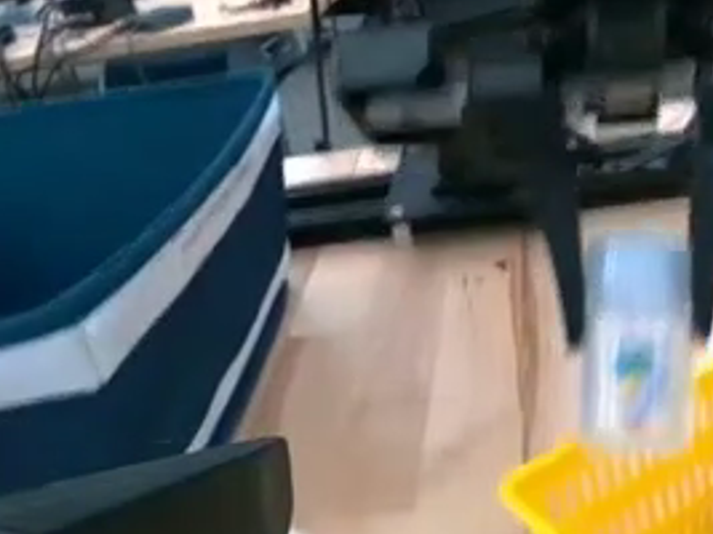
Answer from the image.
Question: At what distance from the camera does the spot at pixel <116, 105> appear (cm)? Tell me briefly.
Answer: The camera is 56.2 centimetres from the spot at pixel <116, 105>.

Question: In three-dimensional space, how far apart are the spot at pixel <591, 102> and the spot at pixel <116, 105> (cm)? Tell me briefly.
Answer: roughly 36.3 centimetres

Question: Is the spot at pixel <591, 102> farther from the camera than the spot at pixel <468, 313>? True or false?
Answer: False.

